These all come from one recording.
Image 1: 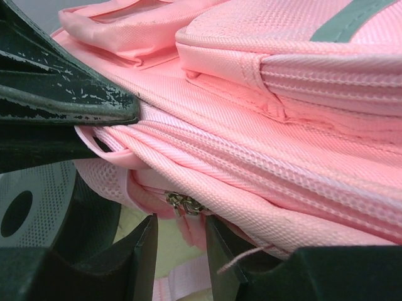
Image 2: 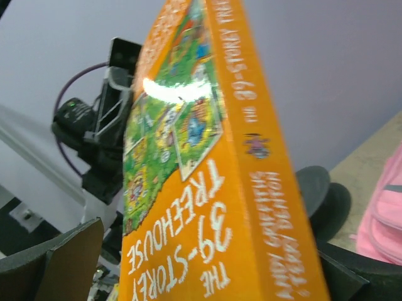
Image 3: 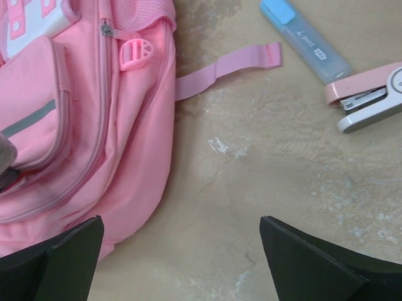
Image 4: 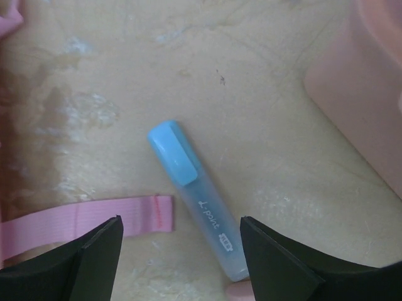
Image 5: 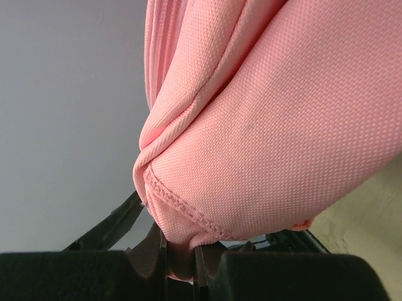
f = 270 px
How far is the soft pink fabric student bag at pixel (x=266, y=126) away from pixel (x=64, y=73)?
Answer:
Approx. 55.9 cm
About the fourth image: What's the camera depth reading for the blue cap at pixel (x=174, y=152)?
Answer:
Approx. 18.2 cm
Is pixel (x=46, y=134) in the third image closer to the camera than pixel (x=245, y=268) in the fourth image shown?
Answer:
No
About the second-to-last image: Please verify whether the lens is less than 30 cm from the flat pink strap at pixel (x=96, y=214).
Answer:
Yes
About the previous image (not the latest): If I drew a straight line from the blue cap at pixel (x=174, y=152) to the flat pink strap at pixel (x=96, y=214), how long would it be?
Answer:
Approx. 7.0 cm
